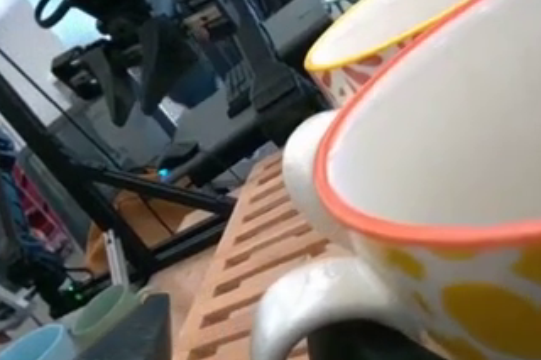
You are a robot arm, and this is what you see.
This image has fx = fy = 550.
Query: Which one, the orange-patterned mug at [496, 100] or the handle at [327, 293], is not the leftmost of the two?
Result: The orange-patterned mug.
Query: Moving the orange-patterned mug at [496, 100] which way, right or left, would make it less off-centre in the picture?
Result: Left.
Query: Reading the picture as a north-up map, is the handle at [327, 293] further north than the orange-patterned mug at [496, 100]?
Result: No.
